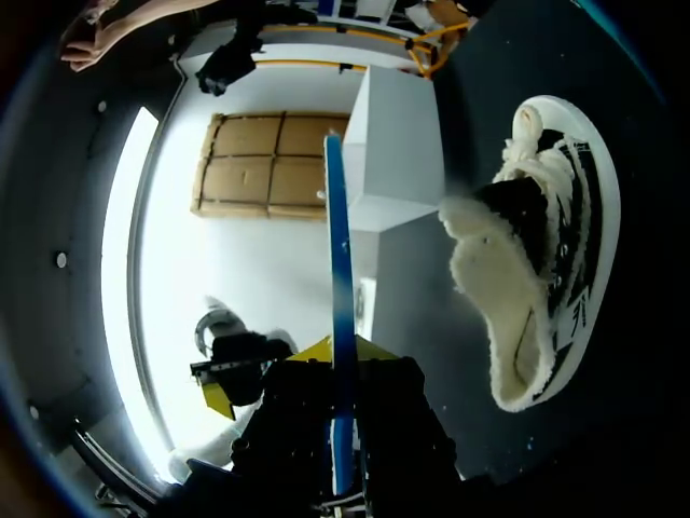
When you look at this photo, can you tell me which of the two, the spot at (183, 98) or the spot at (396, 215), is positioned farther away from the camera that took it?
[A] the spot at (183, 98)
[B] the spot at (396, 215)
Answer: A
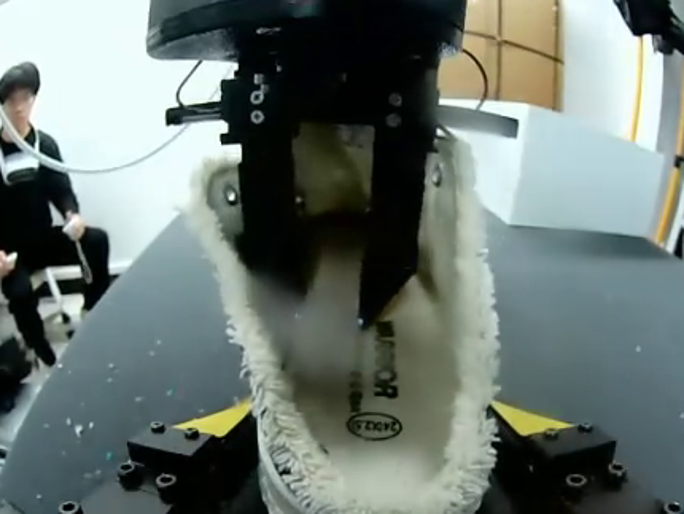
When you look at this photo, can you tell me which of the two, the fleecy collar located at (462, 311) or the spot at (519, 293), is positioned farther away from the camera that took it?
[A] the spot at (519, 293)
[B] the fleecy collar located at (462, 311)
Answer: A
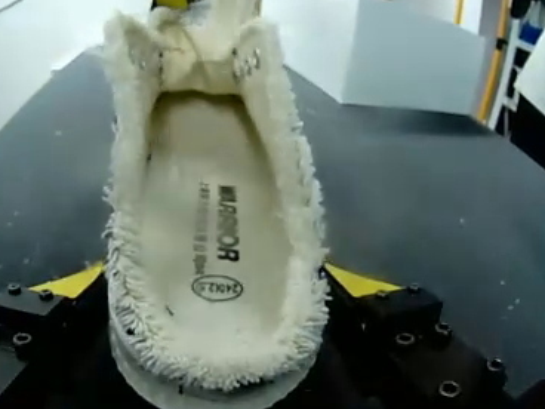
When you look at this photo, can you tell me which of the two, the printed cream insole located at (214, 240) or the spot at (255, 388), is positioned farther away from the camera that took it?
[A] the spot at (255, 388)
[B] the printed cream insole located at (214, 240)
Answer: B
